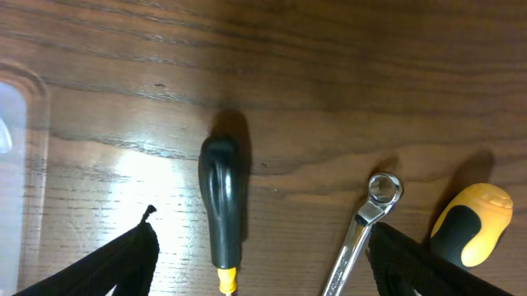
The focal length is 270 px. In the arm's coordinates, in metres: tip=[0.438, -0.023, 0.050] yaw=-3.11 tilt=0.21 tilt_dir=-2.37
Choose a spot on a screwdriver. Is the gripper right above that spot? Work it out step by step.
Screwdriver: pixel (473, 221)
Spot straight below the gripper: (247, 187)
Gap right in the image ≈ 0.127 m
Gap up in the image ≈ -0.023 m
Image right, in the arm's axes = (cos(yaw), sin(yaw)) = (cos(-3.11), sin(-3.11)) = (-1.000, -0.032)
Image up, in the arm's axes = (-sin(yaw), cos(yaw)) = (0.032, -1.000)
Move = gap right × image right + gap up × image up = 0.127 × (-1.000, -0.032) + (-0.023) × (0.032, -1.000) = (-0.128, 0.019) m
New position = tip + move = (0.438, -0.023) + (-0.128, 0.019) = (0.310, -0.004) m
Length of the move = √((-0.128)² + 0.019²) = 0.129 m
Lined up (within 0.02 m)? 0.129 ≥ 0.02, so no
